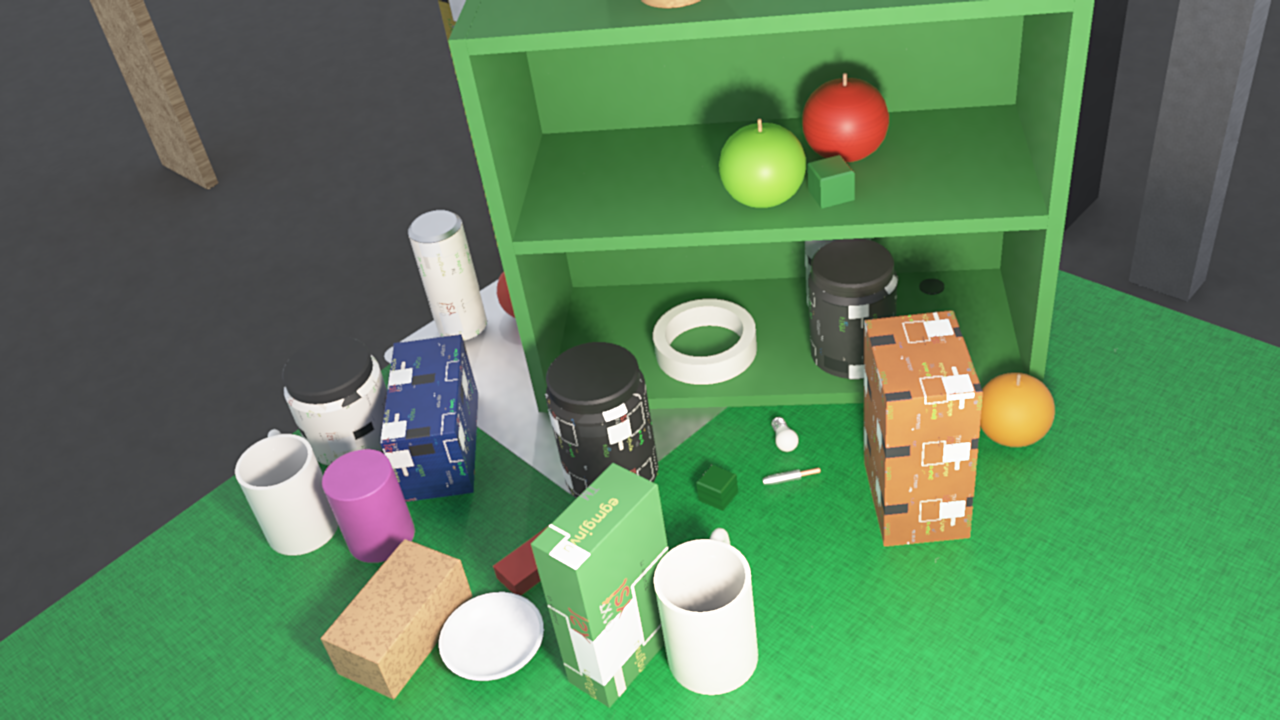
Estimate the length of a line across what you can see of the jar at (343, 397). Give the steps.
True span ≈ 8.5 cm
Endpoints: (293, 414), (384, 384)
Span in pixels = √((384 - 293)² + (414 - 384)²) = 96 px
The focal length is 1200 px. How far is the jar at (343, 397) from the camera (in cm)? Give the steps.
Distance = focal length · true span / span in pixels = 1200 · 8.5 / 96 = 106.2 cm
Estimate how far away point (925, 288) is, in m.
1.203
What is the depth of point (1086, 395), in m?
1.086
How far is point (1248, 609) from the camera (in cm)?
89.9
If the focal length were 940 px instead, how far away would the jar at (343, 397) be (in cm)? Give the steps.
Distance = focal length · true span / span in pixels = 940 · 8.5 / 96 = 83.2 cm
